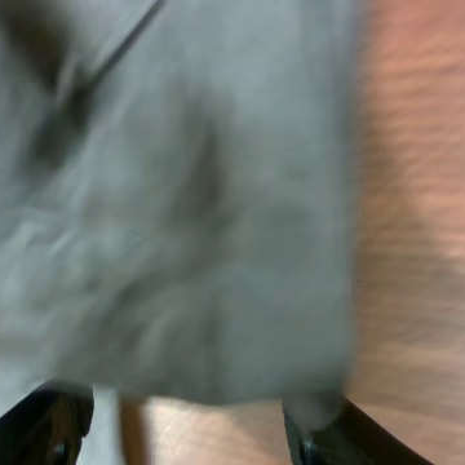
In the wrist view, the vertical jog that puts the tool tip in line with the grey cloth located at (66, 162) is 0.042 m up.
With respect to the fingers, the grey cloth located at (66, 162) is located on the left.
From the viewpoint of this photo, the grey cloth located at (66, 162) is 0.108 m away.
